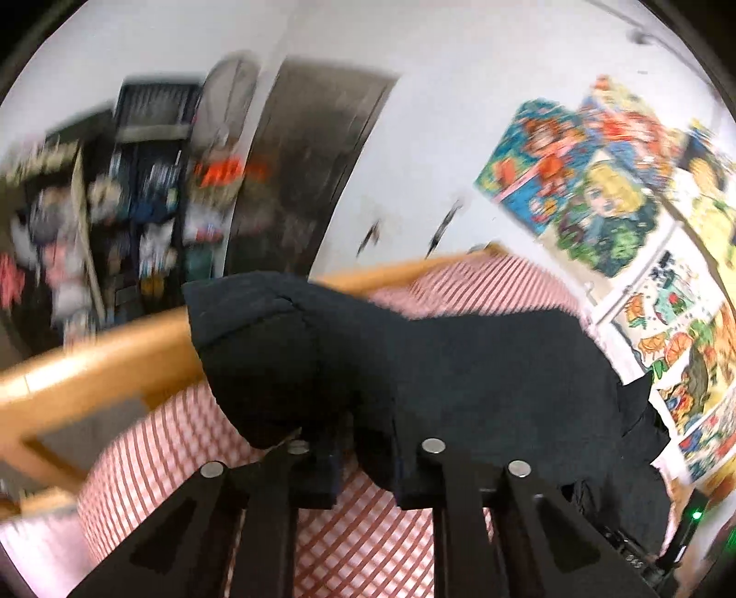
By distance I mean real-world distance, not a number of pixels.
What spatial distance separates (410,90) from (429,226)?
1.673ft

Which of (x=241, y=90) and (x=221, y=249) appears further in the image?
(x=221, y=249)

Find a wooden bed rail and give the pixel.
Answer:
[92, 368]

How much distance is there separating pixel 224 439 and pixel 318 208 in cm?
116.3

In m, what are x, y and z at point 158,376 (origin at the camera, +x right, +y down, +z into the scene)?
(-0.148, 0.040, 0.162)

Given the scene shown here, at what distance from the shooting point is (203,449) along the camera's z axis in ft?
0.413

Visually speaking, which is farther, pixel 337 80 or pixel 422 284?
pixel 337 80

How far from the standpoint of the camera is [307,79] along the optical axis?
995 mm

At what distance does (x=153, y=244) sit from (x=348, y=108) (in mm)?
1164

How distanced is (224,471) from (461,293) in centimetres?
30.2

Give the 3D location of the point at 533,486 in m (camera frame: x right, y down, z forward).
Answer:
(0.045, 0.043, 0.055)

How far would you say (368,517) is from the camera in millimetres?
119

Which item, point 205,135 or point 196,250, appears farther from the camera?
point 196,250

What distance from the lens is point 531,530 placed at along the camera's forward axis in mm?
42

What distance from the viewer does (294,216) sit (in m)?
1.271

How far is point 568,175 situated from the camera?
20.50 inches

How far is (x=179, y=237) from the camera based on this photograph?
128.8cm

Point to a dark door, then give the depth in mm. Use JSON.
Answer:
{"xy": [299, 175], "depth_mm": 1181}

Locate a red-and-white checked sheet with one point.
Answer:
(359, 543)

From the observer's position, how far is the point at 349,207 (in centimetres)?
104.3
